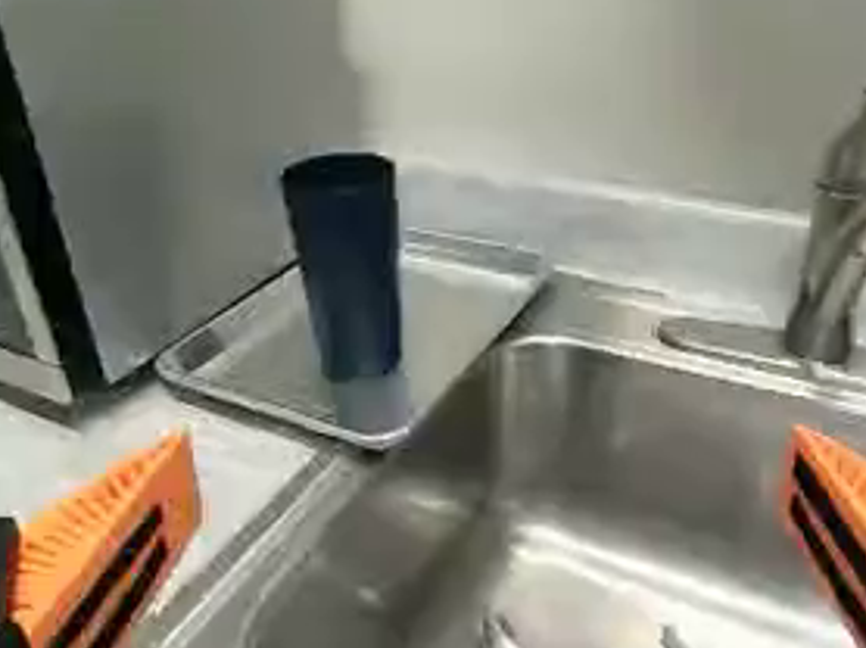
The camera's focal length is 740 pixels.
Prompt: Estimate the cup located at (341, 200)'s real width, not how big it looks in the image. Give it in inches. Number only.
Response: 3

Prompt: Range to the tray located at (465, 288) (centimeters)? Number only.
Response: 73

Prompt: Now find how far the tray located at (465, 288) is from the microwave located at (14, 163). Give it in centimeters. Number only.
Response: 40

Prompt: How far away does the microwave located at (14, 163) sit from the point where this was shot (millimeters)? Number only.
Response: 456

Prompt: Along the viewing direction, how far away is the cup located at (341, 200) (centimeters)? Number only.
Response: 52

